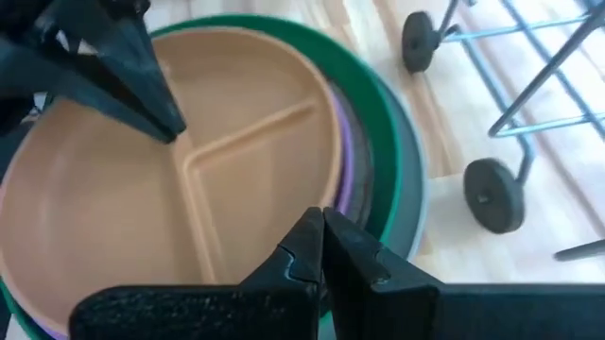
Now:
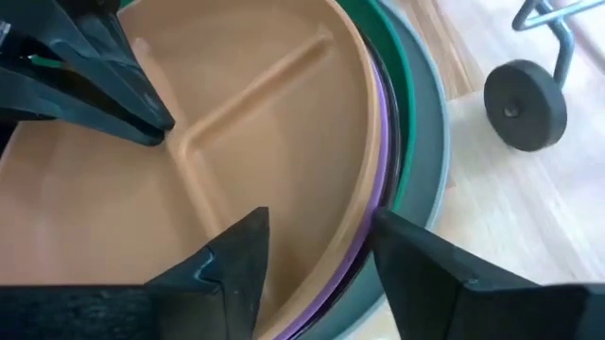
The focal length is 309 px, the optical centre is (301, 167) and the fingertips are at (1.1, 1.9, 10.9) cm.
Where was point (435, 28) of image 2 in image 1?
[430, 116]
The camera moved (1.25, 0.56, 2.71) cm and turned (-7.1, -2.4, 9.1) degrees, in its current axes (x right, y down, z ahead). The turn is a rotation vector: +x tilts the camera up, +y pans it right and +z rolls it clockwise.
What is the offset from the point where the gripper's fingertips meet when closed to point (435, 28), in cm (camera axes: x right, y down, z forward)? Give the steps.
In image 1: (430, 116)
Lens distortion: small
With the camera's turn undone = (430, 116) rotated by (7.1, 2.4, -9.1) degrees = (437, 52)
Disparity in y = 52 - 28 = 24 px
Pixels from centre = 52 - 167 = -115 px
Depth = (focal length × move down - pixels from centre × move ahead) / disparity = (309 × 0.56 - (-115) × 2.71) / 24 = (173.04 - (-311.65)) / 24 = 484.69 / 24 = 20.2 cm
Right of the camera ≈ 8.9 cm
Down from the camera ≈ -9.2 cm
From the fingertips = (right, down, depth) - fingertips = (8.9, -9.2, 20.2) - (1.1, 1.9, 10.9) = (7.8, -11.1, 9.3) cm
Is that point where the fingertips would close? no
